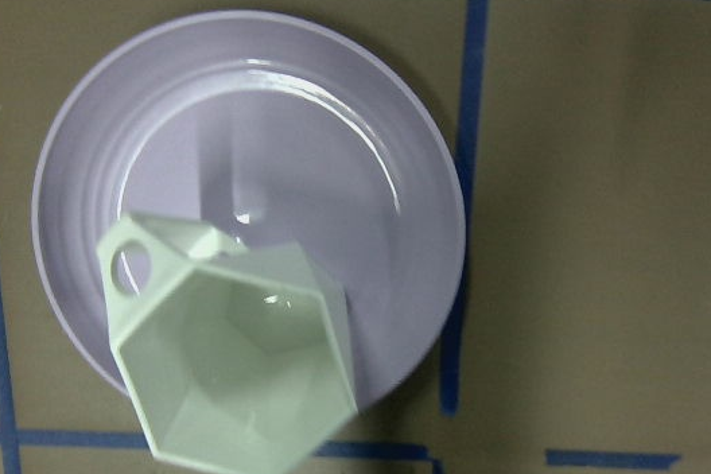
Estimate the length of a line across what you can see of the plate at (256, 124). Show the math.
Physical size ≈ 20.4 cm
Opposite edges: (34, 190), (463, 219)
Apparent size = √((463 − 34)² + (219 − 190)²) = 430 px
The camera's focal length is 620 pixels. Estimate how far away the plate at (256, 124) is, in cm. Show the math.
Distance = focal length × physical size / apparent size = 620 × 20.4 / 430 = 29.4 cm
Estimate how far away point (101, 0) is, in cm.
29.6
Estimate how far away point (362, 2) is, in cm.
29.3
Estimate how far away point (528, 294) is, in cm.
32.8
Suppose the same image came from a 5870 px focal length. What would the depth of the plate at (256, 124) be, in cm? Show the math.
Distance = focal length × physical size / apparent size = 5870 × 20.4 / 430 = 278.5 cm
